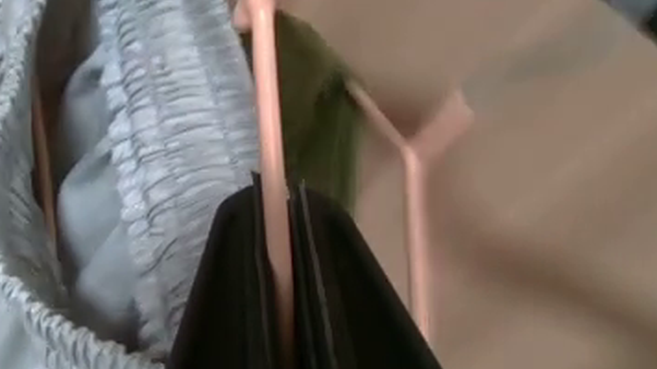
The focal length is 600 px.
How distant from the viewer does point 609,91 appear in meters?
0.319

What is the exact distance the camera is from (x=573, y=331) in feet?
1.395

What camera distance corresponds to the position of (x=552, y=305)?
1.350 feet

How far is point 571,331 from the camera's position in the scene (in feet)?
1.396

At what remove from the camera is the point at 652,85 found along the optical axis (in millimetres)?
319

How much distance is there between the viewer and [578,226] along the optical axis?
36.8 cm
